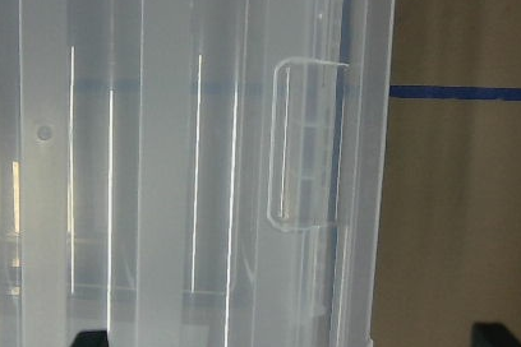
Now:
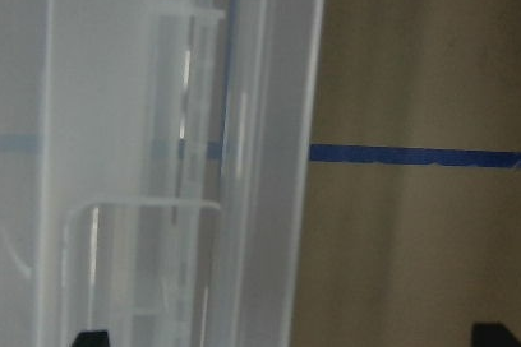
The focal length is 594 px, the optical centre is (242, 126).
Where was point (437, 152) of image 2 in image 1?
[500, 90]
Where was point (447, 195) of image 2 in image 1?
[510, 123]
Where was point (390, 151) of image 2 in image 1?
[463, 90]
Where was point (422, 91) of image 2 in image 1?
[486, 44]
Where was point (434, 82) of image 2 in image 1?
[495, 38]
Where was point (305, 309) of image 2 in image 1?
[403, 209]
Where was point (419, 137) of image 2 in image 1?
[486, 79]
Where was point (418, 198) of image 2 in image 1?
[487, 125]
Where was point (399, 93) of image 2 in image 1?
[468, 47]
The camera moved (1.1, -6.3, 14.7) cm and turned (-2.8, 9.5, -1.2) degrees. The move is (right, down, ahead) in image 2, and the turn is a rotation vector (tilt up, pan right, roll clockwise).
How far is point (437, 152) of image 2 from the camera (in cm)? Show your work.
Same point in image 1: (500, 90)
Lens distortion: small
With the camera's turn undone = (500, 90) rotated by (2.8, -9.5, 1.2) degrees = (392, 68)
Disparity in y = 68 − 152 = -84 px
Pixels from centre = 68 − 126 = -58 px
Depth = (focal length × move down − pixels from centre × move ahead) ÷ disparity = (594 × (-6.3) − (-58) × 14.7) ÷ (-84) = (-3742.2 − (-852.6)) ÷ (-84) = -2889.6 ÷ (-84) = 34.4 cm
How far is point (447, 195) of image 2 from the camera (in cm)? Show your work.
Same point in image 1: (510, 123)
Lens distortion: small
With the camera's turn undone = (510, 123) rotated by (2.8, -9.5, 1.2) degrees = (399, 99)
Disparity in y = 99 − 195 = -96 px
Pixels from centre = 99 − 126 = -27 px
Depth = (focal length × move down − pixels from centre × move ahead) ÷ disparity = (594 × (-6.3) − (-27) × 14.7) ÷ (-96) = (-3742.2 − (-396.9)) ÷ (-96) = -3345.3 ÷ (-96) = 34.8 cm
